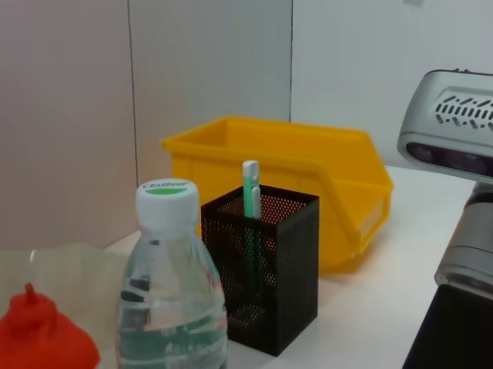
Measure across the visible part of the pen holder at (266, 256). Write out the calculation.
Actual size ~ 13.5 cm
Edge pixels: (258, 349), (260, 186)
Size in the image = sqrt((260 - 258)**2 + (349 - 186)**2) = 163 px
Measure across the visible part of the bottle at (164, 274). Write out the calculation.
Actual size ~ 4.8 cm
Edge pixels: (124, 274), (217, 274)
Size in the image = 217 - 124 = 93 px
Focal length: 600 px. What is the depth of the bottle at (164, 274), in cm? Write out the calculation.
Distance from the camera = focal length * actual size / size in the image = 600 * 4.8 / 93 = 31.0 cm
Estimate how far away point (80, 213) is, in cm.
62.1
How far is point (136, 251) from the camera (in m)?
0.310
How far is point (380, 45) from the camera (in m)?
0.955
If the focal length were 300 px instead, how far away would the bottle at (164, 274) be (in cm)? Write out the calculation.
Distance from the camera = focal length * actual size / size in the image = 300 * 4.8 / 93 = 15.5 cm
